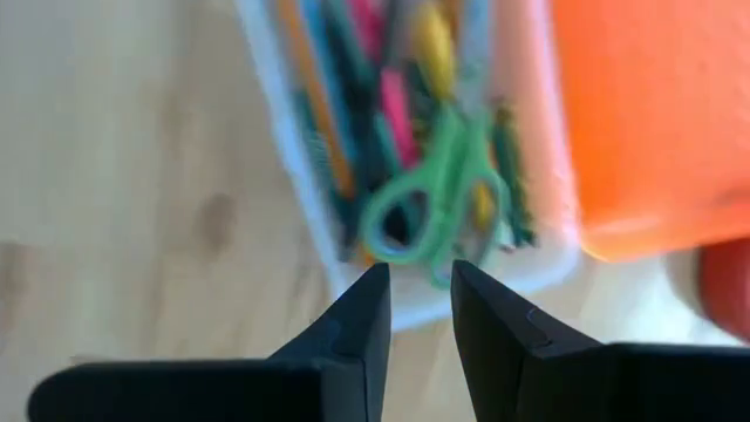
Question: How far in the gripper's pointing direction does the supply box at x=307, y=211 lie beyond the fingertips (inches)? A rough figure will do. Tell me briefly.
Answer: Roughly 4 in ahead of the tips.

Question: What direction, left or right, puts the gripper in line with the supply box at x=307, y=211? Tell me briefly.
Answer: Looks like left.

